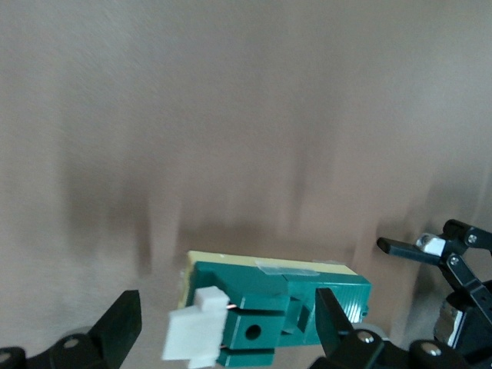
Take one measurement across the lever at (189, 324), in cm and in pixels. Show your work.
Physical span ~ 2.7 cm
Edges: (168, 320), (223, 331)
Span in pixels = sqrt((223 - 168)**2 + (331 - 320)**2) = 56 px
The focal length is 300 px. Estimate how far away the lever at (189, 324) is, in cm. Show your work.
Depth = focal length * physical span / span in pixels = 300 * 2.7 / 56 = 14.5 cm
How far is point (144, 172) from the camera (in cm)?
16.1
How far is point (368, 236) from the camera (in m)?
0.227
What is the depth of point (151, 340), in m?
0.181
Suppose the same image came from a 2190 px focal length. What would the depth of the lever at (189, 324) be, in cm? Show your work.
Depth = focal length * physical span / span in pixels = 2190 * 2.7 / 56 = 105.6 cm
